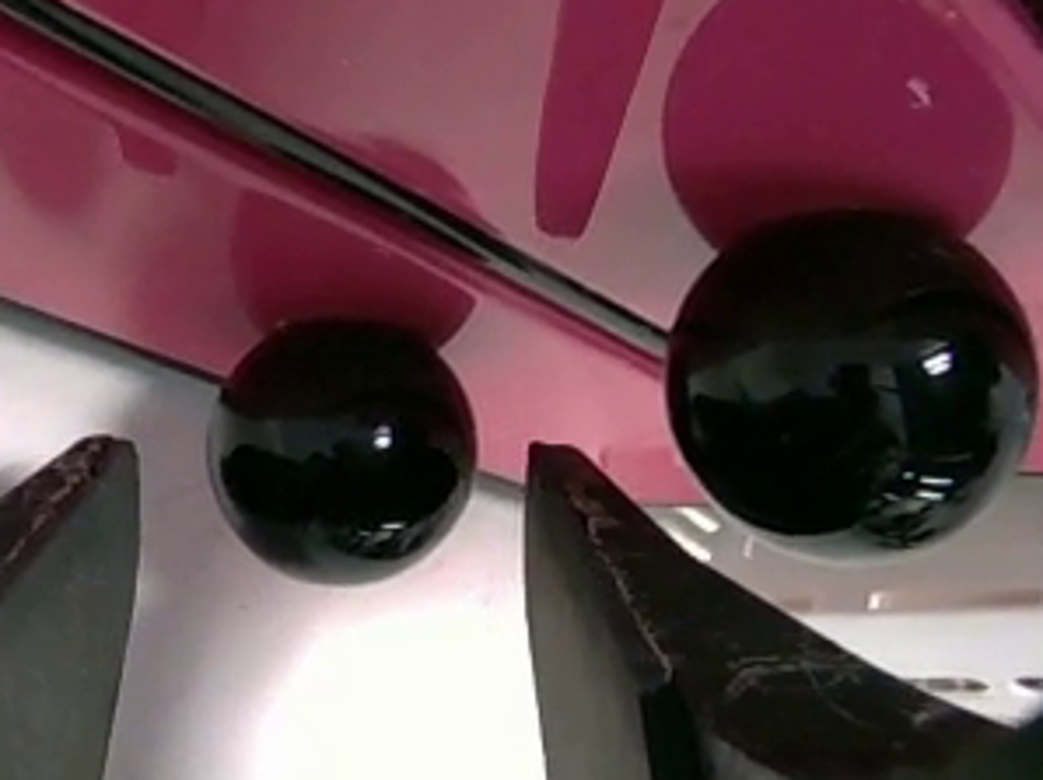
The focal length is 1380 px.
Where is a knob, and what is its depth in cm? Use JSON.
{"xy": [848, 355], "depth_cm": 10.9}
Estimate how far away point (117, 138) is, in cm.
11.2
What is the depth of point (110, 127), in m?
0.111
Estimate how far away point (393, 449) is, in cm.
14.0
